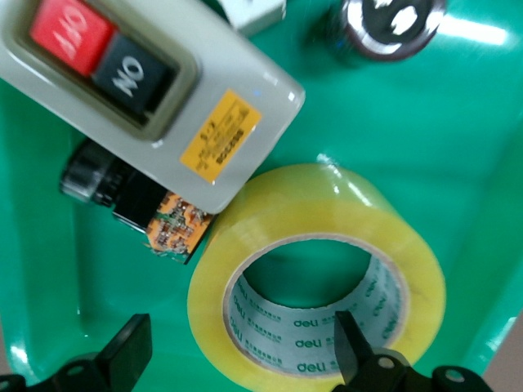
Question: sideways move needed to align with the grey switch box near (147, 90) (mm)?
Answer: Something like 26 mm left.

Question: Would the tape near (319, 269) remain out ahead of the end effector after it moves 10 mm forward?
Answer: yep

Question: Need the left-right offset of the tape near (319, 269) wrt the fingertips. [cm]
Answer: Looks like 4.2 cm right.

